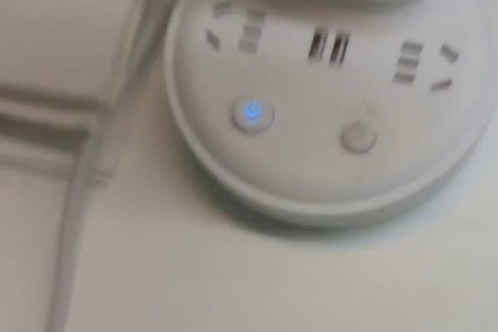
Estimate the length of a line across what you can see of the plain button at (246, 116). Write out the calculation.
Physical size ~ 1.6 cm
Endpoints: (232, 116), (274, 116)
Size in the image = 274 - 232 = 42 px
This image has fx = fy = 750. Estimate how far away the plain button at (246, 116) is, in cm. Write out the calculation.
Distance = focal length * physical size / size in the image = 750 * 1.6 / 42 = 28.6 cm
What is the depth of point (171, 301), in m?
0.31
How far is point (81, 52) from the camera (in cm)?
29.8
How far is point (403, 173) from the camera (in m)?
0.29
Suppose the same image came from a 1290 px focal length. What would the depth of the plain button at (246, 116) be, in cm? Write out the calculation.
Distance = focal length * physical size / size in the image = 1290 * 1.6 / 42 = 49.1 cm
